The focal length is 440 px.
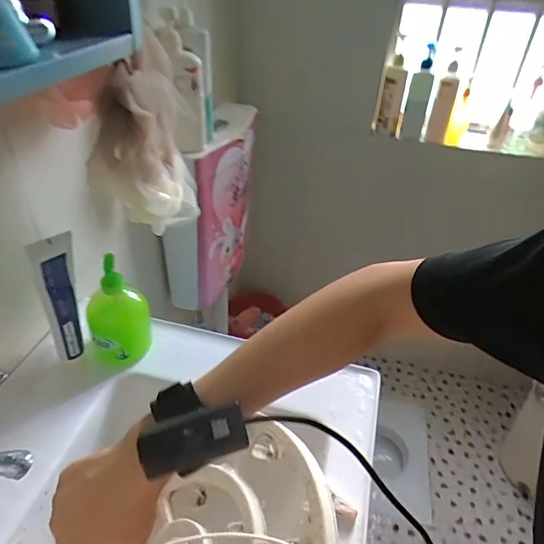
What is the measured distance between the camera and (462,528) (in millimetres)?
1238

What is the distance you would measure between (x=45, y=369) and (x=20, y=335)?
0.230 feet

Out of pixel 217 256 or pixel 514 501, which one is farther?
pixel 514 501

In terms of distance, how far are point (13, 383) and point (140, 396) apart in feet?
0.510

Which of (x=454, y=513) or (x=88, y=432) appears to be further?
(x=454, y=513)

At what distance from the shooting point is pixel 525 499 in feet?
4.270

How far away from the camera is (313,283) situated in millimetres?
1586

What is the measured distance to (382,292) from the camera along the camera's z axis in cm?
34.8

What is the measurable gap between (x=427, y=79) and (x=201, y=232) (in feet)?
2.121

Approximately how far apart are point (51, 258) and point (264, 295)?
1184 millimetres

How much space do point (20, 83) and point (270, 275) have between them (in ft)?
3.682

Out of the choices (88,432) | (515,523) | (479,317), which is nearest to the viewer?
(479,317)

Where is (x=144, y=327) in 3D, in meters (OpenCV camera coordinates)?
(-0.185, 0.081, 0.639)

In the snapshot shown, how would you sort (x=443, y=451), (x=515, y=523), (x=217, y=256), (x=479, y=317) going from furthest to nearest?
(x=443, y=451), (x=515, y=523), (x=217, y=256), (x=479, y=317)

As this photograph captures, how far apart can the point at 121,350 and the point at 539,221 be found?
1356 mm

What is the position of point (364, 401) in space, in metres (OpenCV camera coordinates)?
(0.127, 0.177, 0.607)

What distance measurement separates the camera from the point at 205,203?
2.887 ft

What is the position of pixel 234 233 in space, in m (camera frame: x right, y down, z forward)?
(-0.087, -0.089, 1.023)

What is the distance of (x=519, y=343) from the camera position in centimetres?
30.6

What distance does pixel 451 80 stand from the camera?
1.111 metres

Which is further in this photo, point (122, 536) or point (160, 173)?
point (160, 173)

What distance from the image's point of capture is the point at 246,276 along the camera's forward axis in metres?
1.585

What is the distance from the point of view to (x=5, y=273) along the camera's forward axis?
0.529 metres
